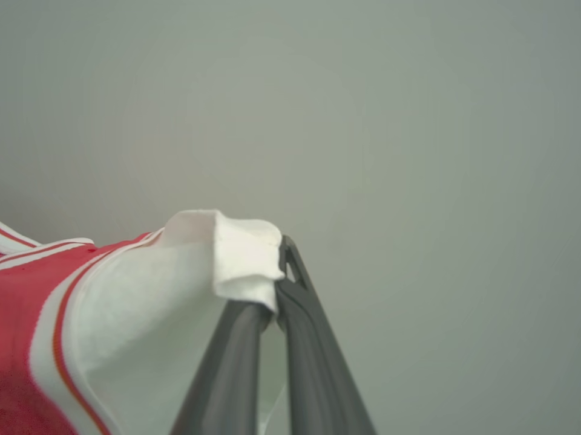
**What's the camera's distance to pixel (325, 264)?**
I'd say 300 millimetres.

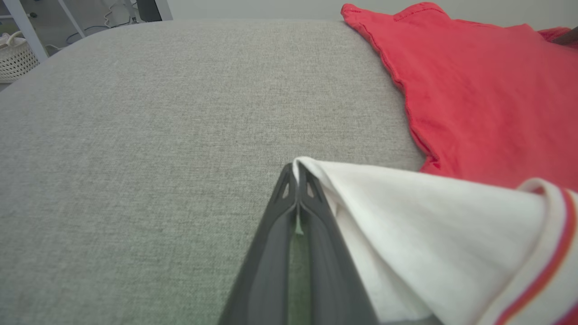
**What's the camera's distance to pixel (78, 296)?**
I'd say 88 millimetres.

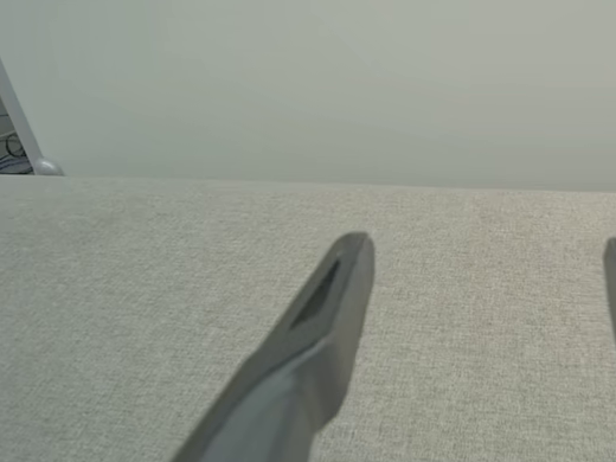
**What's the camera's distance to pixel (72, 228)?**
I'd say 493 millimetres.

